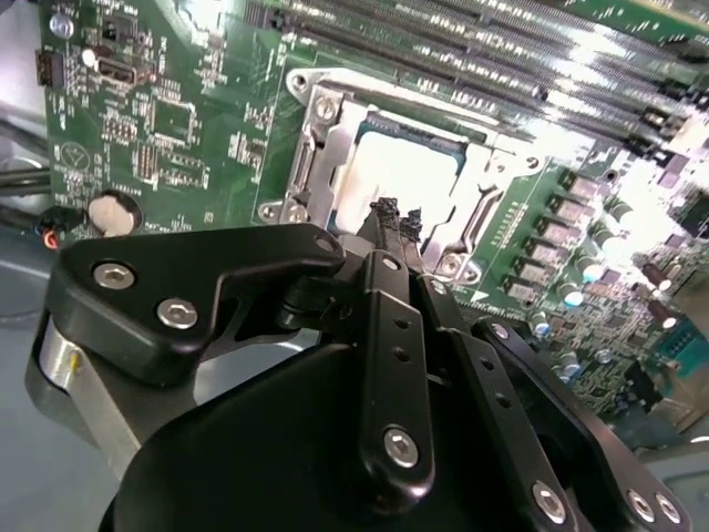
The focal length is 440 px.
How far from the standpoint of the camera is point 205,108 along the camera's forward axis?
0.17 m

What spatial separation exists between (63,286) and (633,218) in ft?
0.61

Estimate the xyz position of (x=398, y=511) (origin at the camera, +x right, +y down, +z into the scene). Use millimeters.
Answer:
(6, 34, 60)

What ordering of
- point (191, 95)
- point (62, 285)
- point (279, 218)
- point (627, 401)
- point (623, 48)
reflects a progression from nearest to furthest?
point (62, 285)
point (623, 48)
point (191, 95)
point (279, 218)
point (627, 401)

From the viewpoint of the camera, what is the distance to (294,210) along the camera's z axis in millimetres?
184

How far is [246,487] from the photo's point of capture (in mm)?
56

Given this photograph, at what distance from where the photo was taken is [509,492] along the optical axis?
64 millimetres

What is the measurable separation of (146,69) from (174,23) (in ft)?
0.06

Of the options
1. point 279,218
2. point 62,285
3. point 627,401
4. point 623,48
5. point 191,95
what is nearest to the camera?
point 62,285

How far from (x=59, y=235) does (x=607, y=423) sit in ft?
0.98

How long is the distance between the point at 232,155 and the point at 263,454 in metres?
0.14

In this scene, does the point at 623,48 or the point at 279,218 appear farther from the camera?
the point at 279,218

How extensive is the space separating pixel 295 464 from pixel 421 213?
0.13 m

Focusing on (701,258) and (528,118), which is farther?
(701,258)

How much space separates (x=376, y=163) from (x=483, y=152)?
4.0 cm

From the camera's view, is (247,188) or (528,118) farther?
(247,188)

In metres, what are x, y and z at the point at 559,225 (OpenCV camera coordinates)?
(0.084, -0.015, 0.177)

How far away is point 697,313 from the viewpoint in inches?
7.20

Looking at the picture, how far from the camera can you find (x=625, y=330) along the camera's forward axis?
8.23 inches

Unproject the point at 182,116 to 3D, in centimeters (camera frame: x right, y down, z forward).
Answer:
(-6.7, -5.8, 17.2)

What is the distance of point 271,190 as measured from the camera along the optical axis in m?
0.18

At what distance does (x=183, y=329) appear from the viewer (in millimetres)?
70

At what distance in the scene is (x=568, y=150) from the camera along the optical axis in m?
0.17
